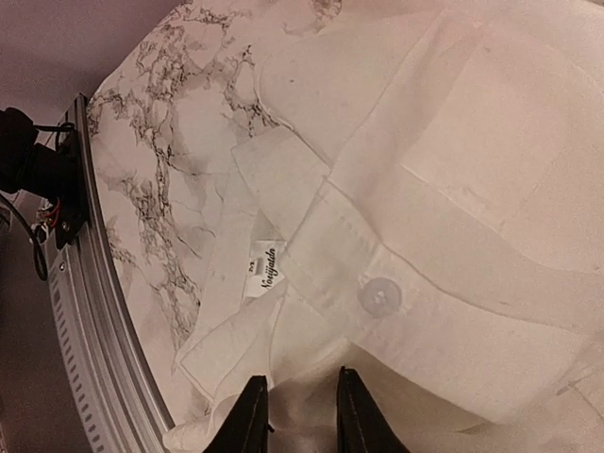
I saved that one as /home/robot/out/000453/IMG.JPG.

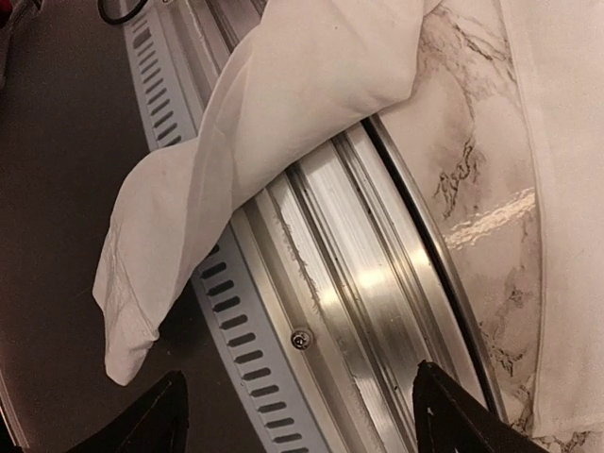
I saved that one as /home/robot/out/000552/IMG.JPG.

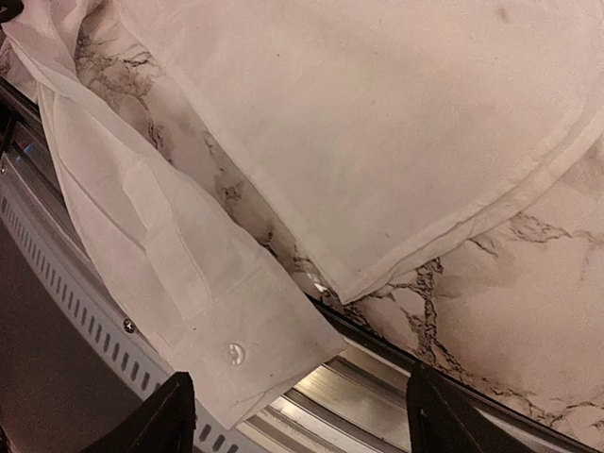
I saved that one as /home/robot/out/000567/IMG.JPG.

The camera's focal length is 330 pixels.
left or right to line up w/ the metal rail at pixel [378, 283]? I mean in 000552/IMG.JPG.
right
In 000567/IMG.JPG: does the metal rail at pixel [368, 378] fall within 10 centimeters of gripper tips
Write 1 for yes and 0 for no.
1
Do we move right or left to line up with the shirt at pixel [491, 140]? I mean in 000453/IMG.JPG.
right
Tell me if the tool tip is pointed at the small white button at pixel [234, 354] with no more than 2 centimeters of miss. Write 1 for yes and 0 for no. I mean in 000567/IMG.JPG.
0
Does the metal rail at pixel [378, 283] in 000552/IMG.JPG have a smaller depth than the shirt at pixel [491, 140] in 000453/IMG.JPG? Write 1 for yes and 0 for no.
0
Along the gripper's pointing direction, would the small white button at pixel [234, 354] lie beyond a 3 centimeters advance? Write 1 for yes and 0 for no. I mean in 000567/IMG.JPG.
1
